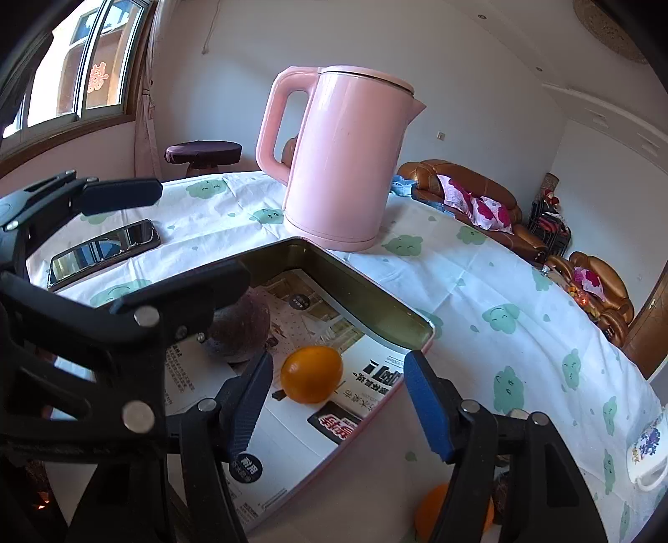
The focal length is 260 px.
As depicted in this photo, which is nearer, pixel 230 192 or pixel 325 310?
pixel 325 310

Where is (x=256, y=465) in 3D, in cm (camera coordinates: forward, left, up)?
(11.3, 4.5, -9.8)

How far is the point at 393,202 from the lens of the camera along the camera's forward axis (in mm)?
410

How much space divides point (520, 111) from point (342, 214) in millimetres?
3879

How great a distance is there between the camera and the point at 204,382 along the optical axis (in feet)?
0.473

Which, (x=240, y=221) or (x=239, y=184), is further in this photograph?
(x=239, y=184)

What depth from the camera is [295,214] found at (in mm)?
324

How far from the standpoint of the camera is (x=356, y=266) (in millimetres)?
302

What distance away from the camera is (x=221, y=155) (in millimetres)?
1537

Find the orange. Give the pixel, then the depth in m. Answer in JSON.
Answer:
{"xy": [311, 374], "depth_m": 0.137}

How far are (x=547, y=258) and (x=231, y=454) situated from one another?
12.288 feet

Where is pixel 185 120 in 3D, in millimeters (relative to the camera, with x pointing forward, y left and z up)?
(1602, 1335, 1465)

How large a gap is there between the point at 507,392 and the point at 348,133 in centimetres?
31.8

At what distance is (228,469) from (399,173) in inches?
106.41

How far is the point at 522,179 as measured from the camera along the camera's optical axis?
287.2 cm

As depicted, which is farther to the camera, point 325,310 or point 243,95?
point 243,95

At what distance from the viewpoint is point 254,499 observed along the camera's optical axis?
0.095 metres

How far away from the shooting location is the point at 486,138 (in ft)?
7.872
